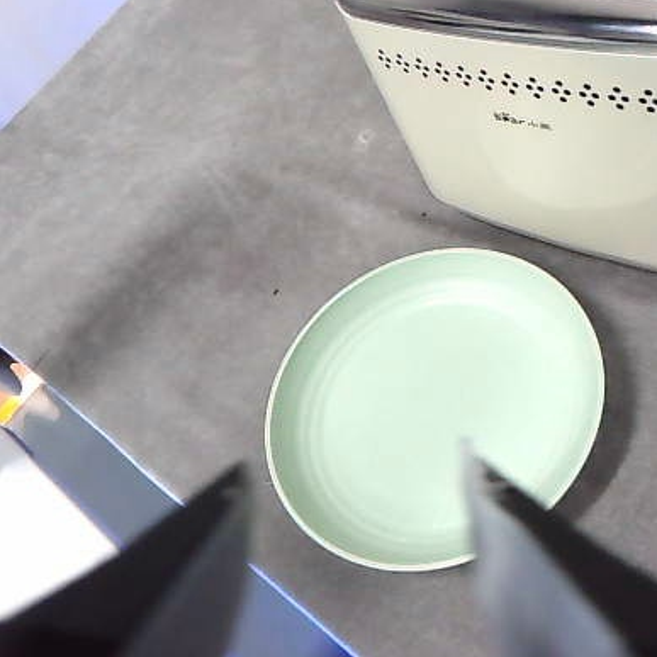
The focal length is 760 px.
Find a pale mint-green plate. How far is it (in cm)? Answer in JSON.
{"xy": [450, 345], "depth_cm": 46.3}
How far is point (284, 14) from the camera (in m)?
0.743
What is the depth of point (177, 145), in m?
0.699
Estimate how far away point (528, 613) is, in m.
0.101
